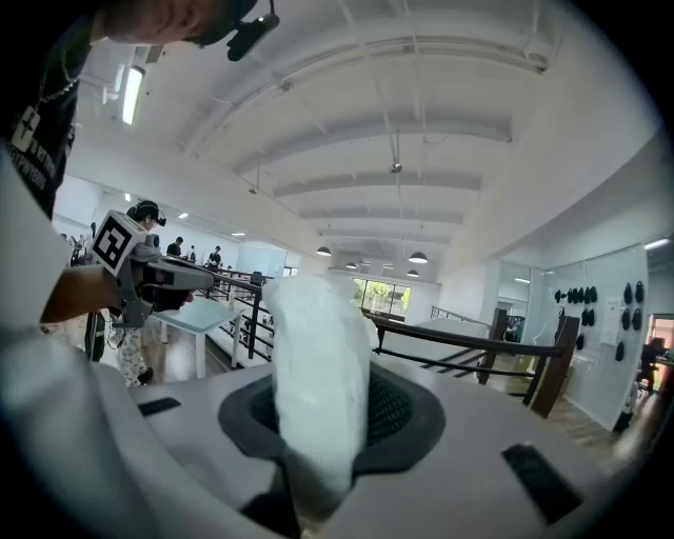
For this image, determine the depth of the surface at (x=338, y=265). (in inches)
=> about 280.4 inches
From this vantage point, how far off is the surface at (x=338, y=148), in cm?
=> about 262.5 centimetres
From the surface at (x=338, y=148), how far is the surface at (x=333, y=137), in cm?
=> about 44.4 centimetres
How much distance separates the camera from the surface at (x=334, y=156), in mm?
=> about 2846 millimetres
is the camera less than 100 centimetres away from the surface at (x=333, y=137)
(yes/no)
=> no
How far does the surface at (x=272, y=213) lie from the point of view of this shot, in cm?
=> about 479.8 centimetres
